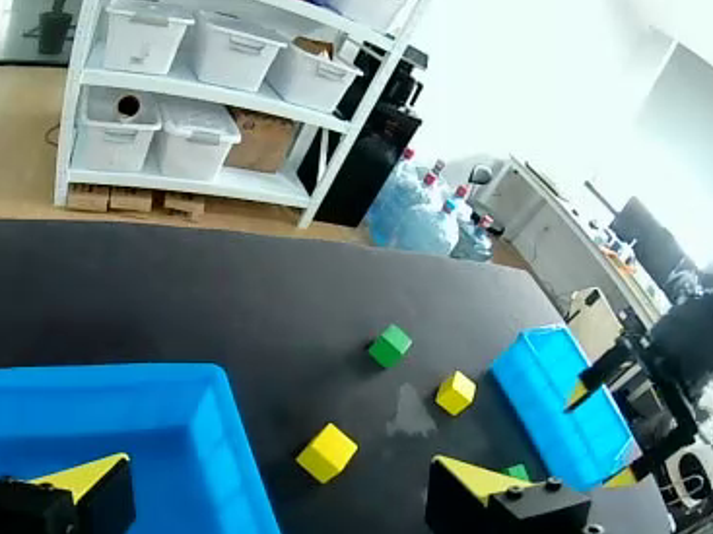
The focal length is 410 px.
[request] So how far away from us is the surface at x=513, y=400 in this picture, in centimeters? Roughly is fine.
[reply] about 49 cm
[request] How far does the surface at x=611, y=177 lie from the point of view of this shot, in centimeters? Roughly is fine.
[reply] about 315 cm
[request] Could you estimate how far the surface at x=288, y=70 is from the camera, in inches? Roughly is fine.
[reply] about 55 in
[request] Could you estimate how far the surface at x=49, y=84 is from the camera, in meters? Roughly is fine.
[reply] about 1.85 m
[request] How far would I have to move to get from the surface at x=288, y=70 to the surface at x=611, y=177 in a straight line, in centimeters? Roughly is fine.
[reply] about 311 cm
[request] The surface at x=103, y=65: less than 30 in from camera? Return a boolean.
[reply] false
